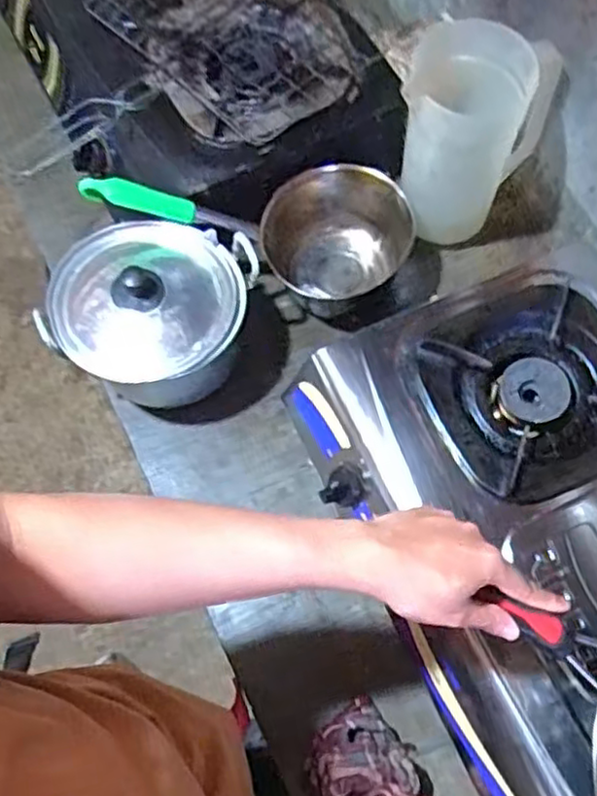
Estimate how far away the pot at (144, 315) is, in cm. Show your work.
Opposite edges: (32, 314), (247, 312)
True span ≈ 24.1 cm
Span in the image = √((247 - 32)² + (314 - 312)²) = 215 px
Focal length ≈ 700 px
Depth = focal length · true span / span in the image = 700 · 24.1 / 215 = 78.5 cm
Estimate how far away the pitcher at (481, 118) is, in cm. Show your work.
Opposite edges: (500, 22), (428, 243)
True span ≈ 27.3 cm
Span in the image = √((500 - 428)² + (243 - 22)²) = 232 px
Depth = focal length · true span / span in the image = 700 · 27.3 / 232 = 82.4 cm
